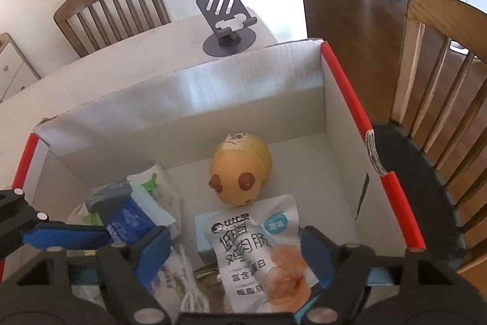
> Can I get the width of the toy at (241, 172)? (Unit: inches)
I'd put it at 1.7 inches.
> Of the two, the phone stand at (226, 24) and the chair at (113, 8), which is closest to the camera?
The phone stand.
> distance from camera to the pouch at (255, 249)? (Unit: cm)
Around 18.7 centimetres.
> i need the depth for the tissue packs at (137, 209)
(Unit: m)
About 0.209 metres.
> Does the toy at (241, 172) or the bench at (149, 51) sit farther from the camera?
The bench, I'd say.
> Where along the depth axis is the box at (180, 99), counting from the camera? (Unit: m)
It's about 0.235 metres away.
